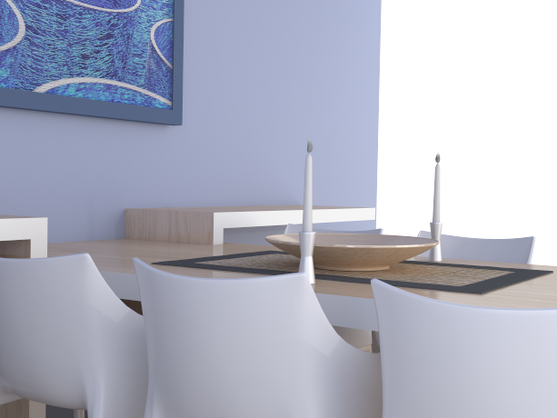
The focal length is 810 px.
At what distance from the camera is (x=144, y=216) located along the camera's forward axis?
3.26 metres

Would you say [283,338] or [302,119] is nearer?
[283,338]

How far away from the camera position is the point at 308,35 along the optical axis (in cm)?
439

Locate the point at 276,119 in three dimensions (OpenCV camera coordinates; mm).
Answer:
(-8, -462, 4173)

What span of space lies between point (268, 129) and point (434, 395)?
9.53 feet

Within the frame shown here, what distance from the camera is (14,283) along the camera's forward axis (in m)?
1.88

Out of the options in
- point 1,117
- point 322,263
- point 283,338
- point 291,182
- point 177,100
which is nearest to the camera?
point 283,338

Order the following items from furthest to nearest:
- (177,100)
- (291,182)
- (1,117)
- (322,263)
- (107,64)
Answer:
1. (291,182)
2. (177,100)
3. (107,64)
4. (1,117)
5. (322,263)

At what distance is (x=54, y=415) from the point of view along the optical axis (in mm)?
3065

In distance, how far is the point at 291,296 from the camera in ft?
4.91

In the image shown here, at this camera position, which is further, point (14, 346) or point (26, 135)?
point (26, 135)

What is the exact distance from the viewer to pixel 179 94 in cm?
346

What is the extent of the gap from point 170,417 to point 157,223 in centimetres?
156

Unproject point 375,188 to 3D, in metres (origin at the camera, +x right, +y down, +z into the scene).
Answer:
(0.62, -0.13, 5.09)

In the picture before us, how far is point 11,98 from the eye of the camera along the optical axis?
2777 mm

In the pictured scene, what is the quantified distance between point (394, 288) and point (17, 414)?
4.98ft

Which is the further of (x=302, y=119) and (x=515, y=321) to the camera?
(x=302, y=119)

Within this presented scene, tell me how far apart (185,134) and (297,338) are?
2214mm

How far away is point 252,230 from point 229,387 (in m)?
2.47

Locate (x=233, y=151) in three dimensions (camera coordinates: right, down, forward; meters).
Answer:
(-0.21, -0.28, 3.89)

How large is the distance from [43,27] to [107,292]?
1.37 m

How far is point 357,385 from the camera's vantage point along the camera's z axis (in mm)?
1649

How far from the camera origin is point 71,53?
117 inches
